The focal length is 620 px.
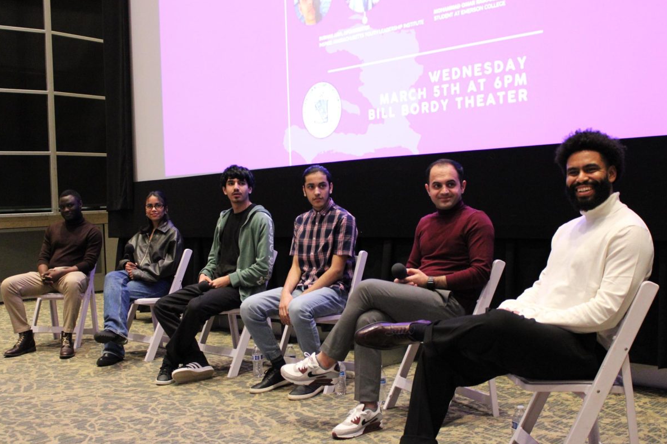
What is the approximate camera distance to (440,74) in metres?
3.60

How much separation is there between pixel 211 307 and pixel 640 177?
7.60 feet

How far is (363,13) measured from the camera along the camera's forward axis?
396cm

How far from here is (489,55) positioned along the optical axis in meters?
3.40

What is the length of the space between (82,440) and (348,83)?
2.60 meters

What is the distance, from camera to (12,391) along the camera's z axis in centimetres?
339

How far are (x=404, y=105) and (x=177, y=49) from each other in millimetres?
2527

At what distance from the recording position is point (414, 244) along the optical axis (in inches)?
118

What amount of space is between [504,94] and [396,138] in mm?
739

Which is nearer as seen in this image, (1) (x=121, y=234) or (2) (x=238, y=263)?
(2) (x=238, y=263)

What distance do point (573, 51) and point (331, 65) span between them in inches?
63.8

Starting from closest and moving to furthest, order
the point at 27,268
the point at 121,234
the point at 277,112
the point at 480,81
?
the point at 480,81 < the point at 277,112 < the point at 121,234 < the point at 27,268

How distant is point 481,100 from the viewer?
3.45 m

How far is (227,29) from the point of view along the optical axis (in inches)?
193

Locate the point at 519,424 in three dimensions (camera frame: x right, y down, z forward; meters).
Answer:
(0.60, 0.66, 2.01)

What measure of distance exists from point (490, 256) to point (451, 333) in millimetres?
833

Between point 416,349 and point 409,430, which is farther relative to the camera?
point 416,349

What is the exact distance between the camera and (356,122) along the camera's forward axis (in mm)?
4027

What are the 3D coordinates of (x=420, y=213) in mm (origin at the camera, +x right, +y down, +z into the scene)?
(517, -52, 3705)

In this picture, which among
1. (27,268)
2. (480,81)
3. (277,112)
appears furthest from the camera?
(27,268)

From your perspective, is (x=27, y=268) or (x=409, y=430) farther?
(x=27, y=268)

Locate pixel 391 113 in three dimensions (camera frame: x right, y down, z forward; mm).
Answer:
(359, -672, 3832)

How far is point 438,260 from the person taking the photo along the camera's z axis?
2.81m
